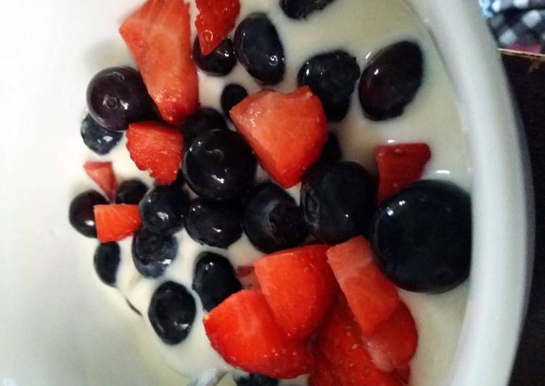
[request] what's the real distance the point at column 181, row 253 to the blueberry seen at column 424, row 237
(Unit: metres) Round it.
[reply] About 0.07 metres apart.
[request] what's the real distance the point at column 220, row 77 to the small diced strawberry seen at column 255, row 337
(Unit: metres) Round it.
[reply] About 0.05 metres apart.
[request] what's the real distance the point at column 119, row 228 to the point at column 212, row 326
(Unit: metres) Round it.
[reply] About 0.04 metres apart.
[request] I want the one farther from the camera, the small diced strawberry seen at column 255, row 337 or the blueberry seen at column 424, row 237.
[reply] I'd go with the small diced strawberry.
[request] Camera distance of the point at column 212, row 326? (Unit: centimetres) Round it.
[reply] Somewhere near 18 centimetres.
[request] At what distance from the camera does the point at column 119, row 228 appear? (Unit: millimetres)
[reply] Estimated at 208 millimetres.
